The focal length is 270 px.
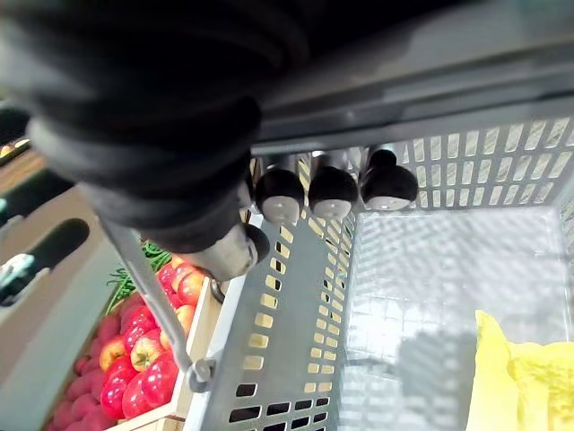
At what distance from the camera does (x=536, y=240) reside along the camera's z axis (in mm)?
269

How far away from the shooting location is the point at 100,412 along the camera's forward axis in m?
0.540

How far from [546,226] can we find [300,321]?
0.869 feet

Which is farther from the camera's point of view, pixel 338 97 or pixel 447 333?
pixel 447 333

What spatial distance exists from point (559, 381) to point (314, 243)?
7.78 inches

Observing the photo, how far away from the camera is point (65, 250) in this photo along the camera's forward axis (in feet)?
0.442

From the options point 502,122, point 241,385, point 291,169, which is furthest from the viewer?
point 241,385

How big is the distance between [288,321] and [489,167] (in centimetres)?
24.2

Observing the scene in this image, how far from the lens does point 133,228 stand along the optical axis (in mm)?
67

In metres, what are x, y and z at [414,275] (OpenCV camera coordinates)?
(0.152, 0.056, 0.307)

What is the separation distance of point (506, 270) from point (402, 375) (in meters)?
0.148

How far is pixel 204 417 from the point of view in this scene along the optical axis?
0.464 feet

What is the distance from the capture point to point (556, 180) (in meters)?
0.255

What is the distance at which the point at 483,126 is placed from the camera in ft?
0.211

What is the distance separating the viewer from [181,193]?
0.061 m

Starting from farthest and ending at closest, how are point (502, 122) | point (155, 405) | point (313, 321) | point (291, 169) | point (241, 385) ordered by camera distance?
1. point (155, 405)
2. point (313, 321)
3. point (241, 385)
4. point (291, 169)
5. point (502, 122)

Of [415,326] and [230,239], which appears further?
[415,326]

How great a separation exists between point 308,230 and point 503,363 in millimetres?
176

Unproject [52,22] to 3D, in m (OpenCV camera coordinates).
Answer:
(-0.032, -0.028, 0.037)

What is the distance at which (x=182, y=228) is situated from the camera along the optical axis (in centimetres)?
6.8

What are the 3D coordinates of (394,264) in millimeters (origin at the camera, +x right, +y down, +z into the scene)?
(135, 46, 321)

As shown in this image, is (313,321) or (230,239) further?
(313,321)

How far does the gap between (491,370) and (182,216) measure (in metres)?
0.252
